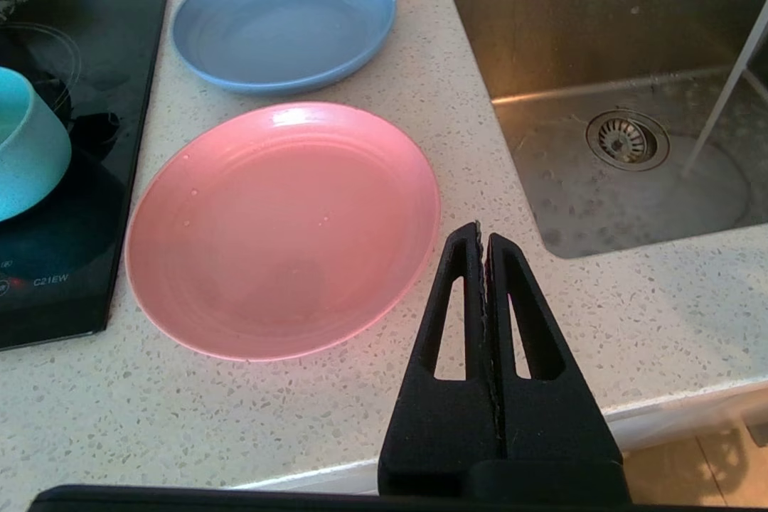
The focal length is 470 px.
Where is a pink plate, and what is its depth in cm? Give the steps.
Location: (285, 222)
Opposite edges: (139, 304), (426, 160)
Apparent size = √((426 - 139)² + (304 - 160)²) = 321 px
Actual size ≈ 19.7 cm
Depth = focal length · actual size / apparent size = 470 · 19.7 / 321 = 28.8 cm
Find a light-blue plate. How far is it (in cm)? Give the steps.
Location: (266, 47)
Opposite edges: (176, 47), (380, 47)
Apparent size = 380 - 176 = 204 px
Actual size ≈ 17.3 cm
Depth = focal length · actual size / apparent size = 470 · 17.3 / 204 = 39.9 cm
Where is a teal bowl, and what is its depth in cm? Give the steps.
Location: (23, 136)
Opposite edges: (24, 77), (24, 210)
Apparent size = 210 - 77 = 133 px
Actual size ≈ 9.0 cm
Depth = focal length · actual size / apparent size = 470 · 9.0 / 133 = 31.8 cm
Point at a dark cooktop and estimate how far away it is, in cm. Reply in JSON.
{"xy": [77, 43], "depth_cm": 42.8}
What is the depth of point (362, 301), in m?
0.288
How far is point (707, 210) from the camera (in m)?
0.613
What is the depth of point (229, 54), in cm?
41.4
